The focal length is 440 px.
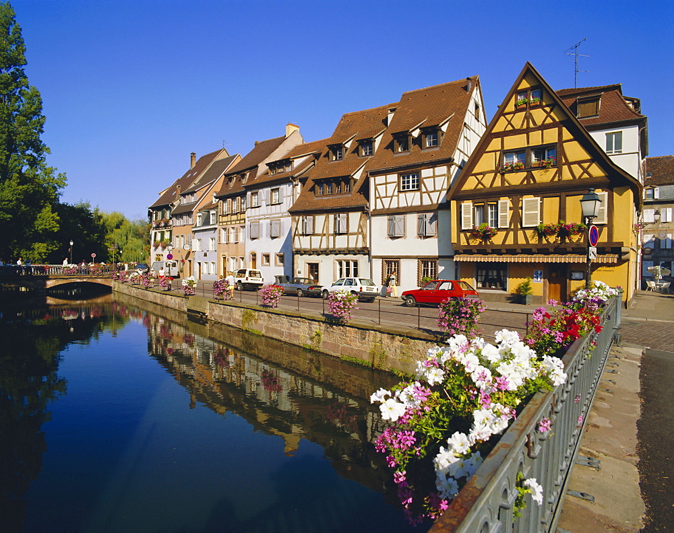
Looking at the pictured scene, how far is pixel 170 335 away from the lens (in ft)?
80.6

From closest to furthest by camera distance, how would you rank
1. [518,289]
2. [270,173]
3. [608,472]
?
1. [608,472]
2. [518,289]
3. [270,173]

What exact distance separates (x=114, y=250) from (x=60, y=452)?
5947cm

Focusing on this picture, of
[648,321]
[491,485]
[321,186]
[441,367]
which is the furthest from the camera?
[321,186]

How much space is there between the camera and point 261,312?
21.5 m

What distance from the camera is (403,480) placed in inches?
161

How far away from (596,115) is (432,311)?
542 inches

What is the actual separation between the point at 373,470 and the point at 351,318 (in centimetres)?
828

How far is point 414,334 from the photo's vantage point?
13.4 metres

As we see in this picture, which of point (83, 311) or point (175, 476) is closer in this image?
point (175, 476)

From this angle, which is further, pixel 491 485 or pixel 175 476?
pixel 175 476

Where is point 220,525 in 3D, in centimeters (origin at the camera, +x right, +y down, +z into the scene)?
(-186, 411, 698)

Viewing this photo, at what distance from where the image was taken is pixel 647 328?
1573 cm

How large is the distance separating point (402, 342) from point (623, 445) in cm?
856

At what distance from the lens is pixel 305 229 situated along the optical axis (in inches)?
1277

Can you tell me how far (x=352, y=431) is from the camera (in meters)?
10.6

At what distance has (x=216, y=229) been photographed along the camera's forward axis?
47000 mm

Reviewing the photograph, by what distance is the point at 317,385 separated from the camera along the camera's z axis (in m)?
14.3

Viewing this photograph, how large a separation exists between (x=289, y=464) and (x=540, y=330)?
5687 mm

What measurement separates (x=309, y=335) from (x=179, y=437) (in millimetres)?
8083

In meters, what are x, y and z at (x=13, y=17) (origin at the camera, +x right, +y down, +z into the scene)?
(-26.52, -20.45, 36.03)

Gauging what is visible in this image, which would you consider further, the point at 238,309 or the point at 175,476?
the point at 238,309

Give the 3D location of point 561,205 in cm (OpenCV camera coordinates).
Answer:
(1094, -297, 2142)
